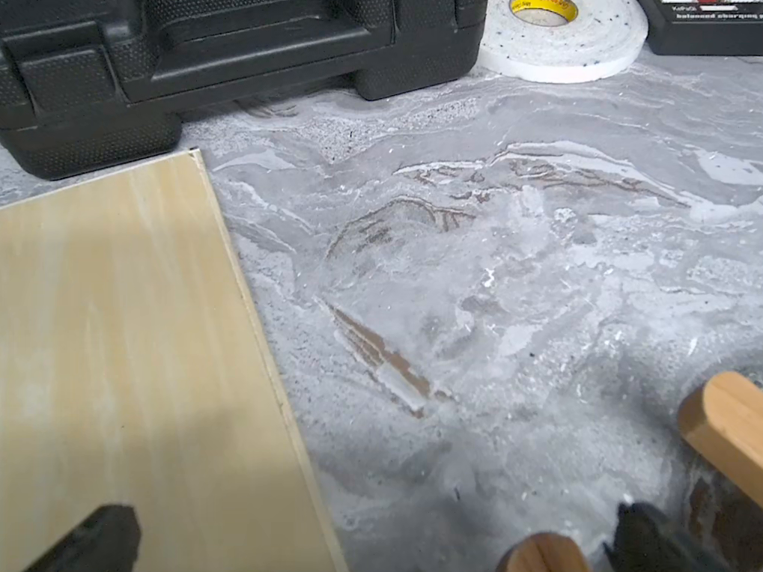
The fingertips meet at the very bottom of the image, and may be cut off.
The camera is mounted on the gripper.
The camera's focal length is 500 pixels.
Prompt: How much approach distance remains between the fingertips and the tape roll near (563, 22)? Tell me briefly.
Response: 284 millimeters ahead.

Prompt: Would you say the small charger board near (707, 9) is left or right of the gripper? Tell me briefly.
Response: Going by the photo, right.

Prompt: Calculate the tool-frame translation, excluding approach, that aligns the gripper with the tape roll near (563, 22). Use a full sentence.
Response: Move 116 millimeters to the right and 65 millimeters up to align with the tape roll near (563, 22).

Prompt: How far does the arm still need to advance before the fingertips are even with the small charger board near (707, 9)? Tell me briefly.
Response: Around 257 millimeters forward.

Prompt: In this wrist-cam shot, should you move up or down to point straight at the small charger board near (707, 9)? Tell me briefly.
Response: I'd say up.

